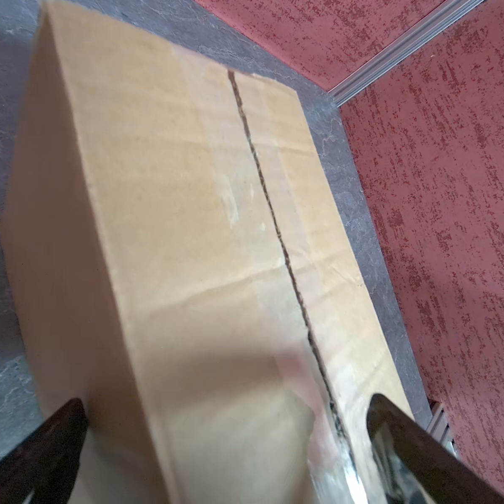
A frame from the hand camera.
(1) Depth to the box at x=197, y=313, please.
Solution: 8.3cm.
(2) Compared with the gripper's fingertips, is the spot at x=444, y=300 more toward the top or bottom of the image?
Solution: Top.
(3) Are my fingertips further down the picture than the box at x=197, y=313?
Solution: Yes.
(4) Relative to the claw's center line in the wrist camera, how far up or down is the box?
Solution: Up by 3.5cm.
